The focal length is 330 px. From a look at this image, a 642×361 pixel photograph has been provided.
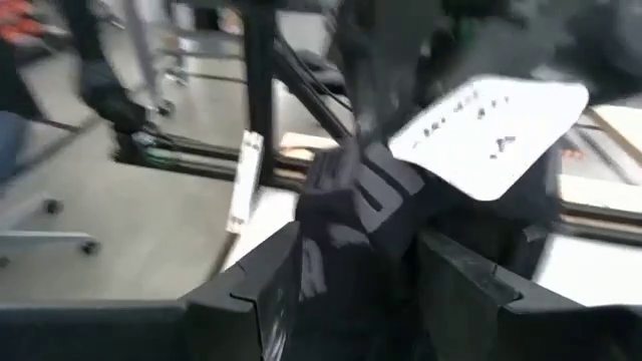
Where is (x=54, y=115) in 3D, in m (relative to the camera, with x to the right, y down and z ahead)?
(-1.703, -0.423, 2.040)

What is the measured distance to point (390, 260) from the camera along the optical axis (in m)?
0.10

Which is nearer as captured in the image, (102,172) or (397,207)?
(397,207)

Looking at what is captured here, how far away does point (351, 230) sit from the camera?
0.10m

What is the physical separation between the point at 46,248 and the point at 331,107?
1.46m

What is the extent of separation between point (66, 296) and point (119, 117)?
1030 mm

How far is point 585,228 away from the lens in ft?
1.74

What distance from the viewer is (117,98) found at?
0.50 meters

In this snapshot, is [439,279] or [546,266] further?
[546,266]

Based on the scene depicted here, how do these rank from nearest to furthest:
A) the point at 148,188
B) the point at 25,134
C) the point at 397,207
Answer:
the point at 397,207 < the point at 25,134 < the point at 148,188

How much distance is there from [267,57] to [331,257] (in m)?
0.39

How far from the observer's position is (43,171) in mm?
1646

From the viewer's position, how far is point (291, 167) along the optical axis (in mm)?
575

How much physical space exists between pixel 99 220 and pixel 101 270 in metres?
0.29

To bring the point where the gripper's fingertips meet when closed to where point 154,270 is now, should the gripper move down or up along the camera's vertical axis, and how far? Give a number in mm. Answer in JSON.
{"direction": "down", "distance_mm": 326}

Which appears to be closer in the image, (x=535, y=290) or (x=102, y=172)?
(x=535, y=290)

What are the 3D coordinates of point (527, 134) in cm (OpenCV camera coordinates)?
(5.9, -1.4, 9.4)

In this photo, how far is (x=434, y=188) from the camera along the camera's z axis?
96 mm

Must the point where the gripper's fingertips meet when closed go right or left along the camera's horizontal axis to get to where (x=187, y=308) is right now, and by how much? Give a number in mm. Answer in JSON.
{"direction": "left", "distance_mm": 26}

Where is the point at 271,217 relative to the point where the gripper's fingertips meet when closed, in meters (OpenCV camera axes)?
(-0.091, 0.035, 0.397)

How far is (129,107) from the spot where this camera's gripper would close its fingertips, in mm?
533

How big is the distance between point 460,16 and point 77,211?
1.80 metres

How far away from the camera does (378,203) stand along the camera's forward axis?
97mm

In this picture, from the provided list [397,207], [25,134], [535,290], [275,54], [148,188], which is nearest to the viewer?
[535,290]

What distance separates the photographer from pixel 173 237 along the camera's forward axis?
1398mm

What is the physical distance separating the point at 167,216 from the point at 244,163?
46.08 inches

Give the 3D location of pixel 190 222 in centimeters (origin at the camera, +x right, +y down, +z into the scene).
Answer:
(-60.2, 17.9, 146.8)
